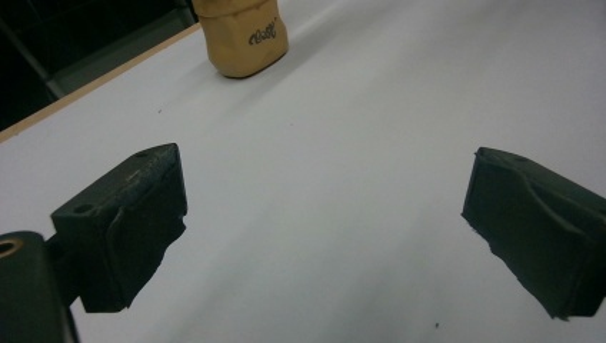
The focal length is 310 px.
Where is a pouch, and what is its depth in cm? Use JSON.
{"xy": [243, 36], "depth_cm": 28.3}
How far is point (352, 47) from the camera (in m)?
0.31
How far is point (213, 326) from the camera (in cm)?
14.1
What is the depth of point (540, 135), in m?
0.18
